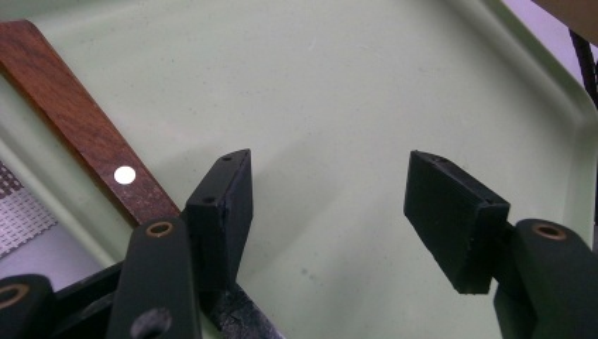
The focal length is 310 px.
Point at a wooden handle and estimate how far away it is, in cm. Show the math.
Location: (90, 133)
Edge pixels: (63, 138), (101, 108)
Apparent size = √((101 − 63)² + (138 − 108)²) = 48 px
Physical size ≈ 1.4 cm
Distance = focal length × physical size ÷ apparent size = 310 × 1.4 ÷ 48 = 9.0 cm
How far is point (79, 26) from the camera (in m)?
0.116
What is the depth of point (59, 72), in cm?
9.6
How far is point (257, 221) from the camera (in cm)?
11.7
